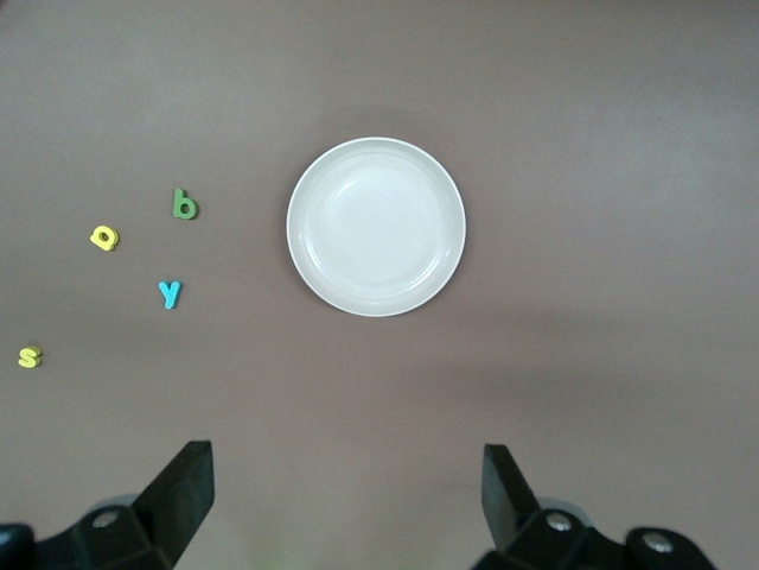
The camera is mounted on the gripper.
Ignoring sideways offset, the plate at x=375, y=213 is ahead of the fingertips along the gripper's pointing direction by 37.6 centimetres.
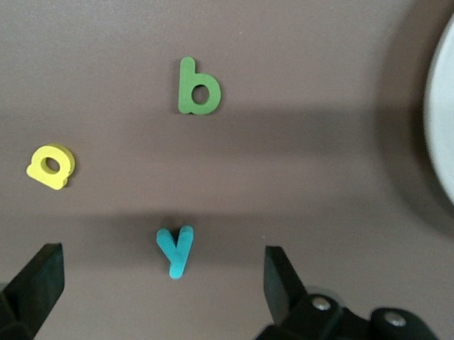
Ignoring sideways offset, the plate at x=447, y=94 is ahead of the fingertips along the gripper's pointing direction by 3.1 centimetres.
